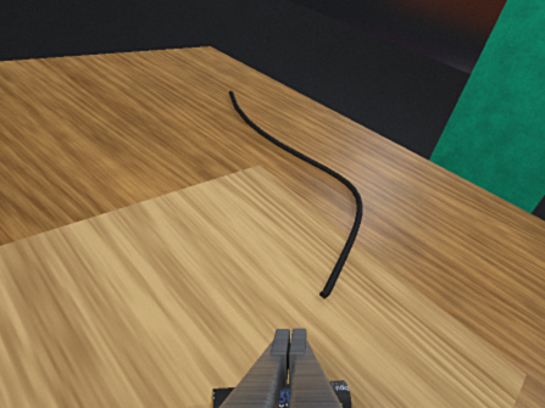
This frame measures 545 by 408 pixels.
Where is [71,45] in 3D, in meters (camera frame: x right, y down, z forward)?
(-1.134, -0.911, 2.231)

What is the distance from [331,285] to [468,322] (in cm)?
11.2

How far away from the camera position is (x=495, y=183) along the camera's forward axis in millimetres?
1351

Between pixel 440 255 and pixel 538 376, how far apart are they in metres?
0.116

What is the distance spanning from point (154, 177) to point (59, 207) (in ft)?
0.250

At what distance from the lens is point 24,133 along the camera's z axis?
0.364 m

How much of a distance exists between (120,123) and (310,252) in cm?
25.0

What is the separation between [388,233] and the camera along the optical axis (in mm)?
340

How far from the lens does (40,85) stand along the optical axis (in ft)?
1.441

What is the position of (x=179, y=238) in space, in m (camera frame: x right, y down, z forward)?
(-0.068, 0.025, 0.292)

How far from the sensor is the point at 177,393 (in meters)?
0.206

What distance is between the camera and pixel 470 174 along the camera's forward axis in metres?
1.405

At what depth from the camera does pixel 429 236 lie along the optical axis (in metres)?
0.346

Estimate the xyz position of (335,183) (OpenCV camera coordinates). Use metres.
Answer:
(0.070, -0.022, 0.391)

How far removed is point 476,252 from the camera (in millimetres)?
339

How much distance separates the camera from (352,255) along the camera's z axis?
308 millimetres
